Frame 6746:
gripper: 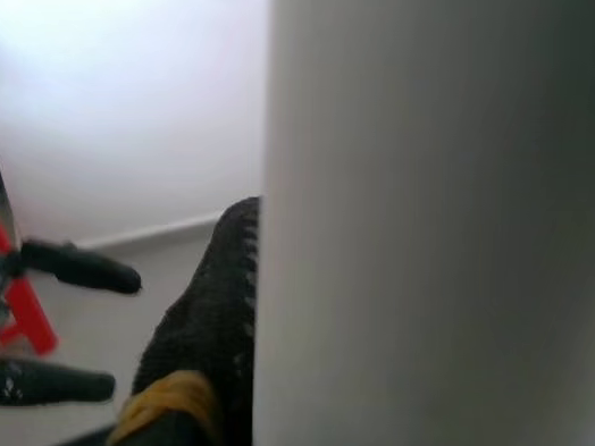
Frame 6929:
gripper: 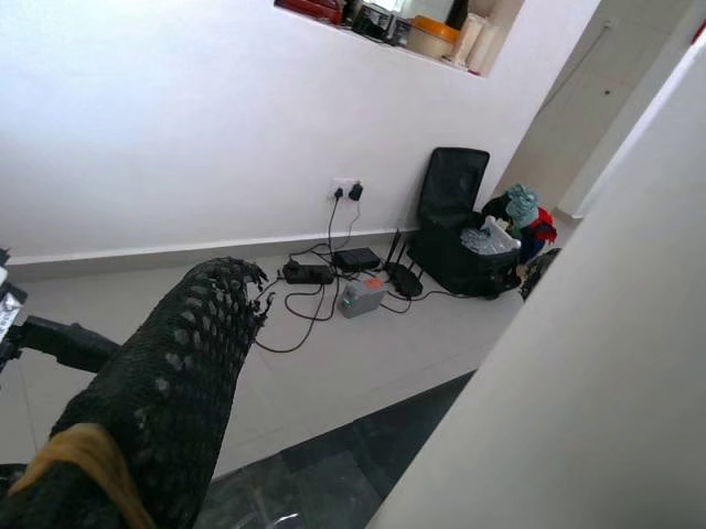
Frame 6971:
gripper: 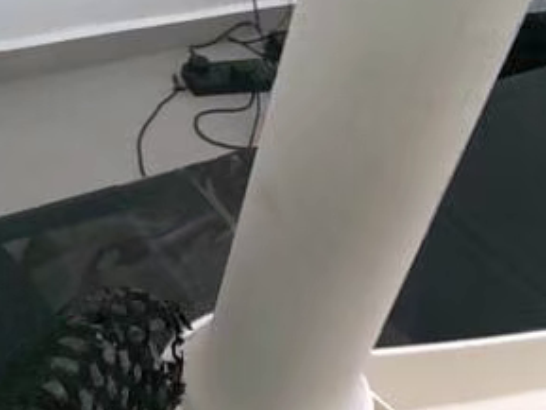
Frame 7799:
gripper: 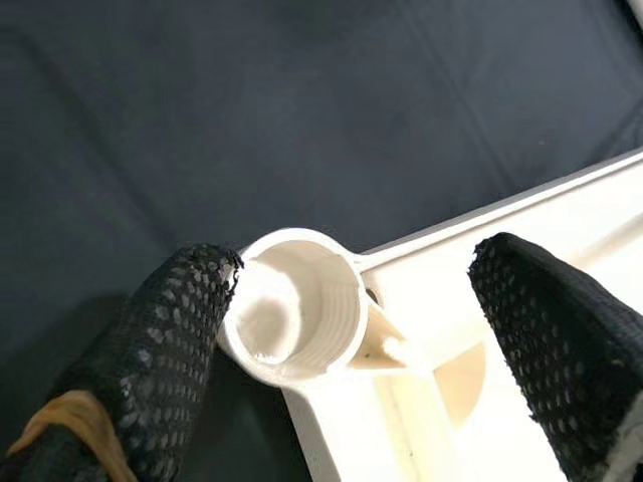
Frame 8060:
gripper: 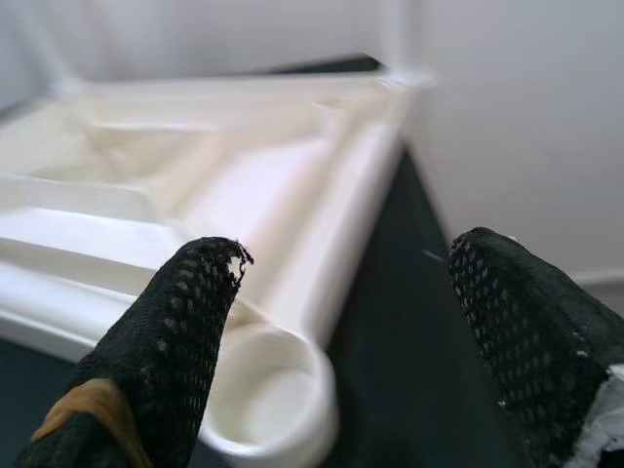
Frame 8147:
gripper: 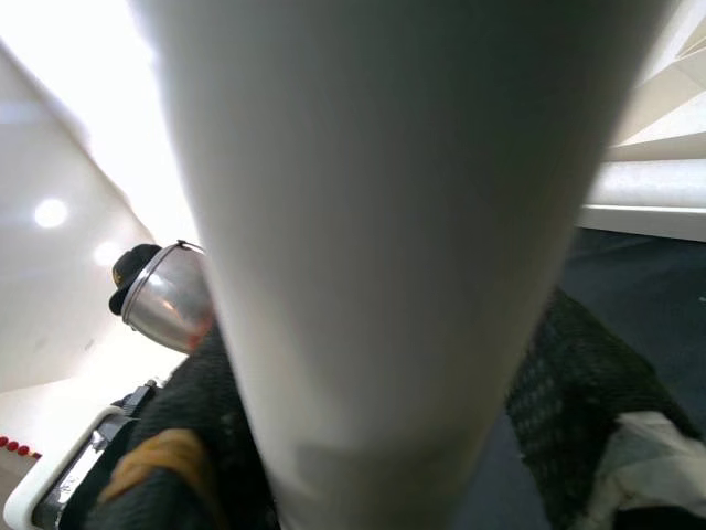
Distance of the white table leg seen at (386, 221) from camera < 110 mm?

yes

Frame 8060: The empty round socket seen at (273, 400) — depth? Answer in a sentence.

The empty round socket seen at (273, 400) sits about 167 mm away.

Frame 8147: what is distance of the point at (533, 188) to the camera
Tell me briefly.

Somewhere near 46 mm.

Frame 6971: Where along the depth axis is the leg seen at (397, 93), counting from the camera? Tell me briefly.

128 mm from the camera.

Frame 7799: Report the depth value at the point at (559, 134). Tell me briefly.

About 273 mm from the camera.

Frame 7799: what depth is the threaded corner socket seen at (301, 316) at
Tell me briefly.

Roughly 153 mm from the viewpoint.

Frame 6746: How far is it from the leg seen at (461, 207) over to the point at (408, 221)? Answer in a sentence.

I'd say 6 mm.

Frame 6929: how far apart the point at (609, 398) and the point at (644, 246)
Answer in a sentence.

The distance is about 30 mm.

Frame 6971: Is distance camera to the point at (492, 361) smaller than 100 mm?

no

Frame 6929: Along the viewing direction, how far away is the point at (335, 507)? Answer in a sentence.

I'd estimate 267 mm.

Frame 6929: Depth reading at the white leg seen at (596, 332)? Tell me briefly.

Maybe 81 mm.

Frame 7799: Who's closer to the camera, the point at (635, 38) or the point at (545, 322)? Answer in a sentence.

The closer one is the point at (545, 322).

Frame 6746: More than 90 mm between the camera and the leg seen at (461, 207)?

no

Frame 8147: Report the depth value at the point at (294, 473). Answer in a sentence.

Its depth is about 61 mm.

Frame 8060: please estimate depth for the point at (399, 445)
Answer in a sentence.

It's roughly 163 mm from the lens.

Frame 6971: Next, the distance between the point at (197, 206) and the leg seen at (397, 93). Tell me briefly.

About 163 mm apart.

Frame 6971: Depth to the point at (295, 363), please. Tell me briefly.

Estimated at 160 mm.

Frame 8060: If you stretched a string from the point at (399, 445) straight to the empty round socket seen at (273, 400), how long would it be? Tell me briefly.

Roughly 56 mm in a straight line.

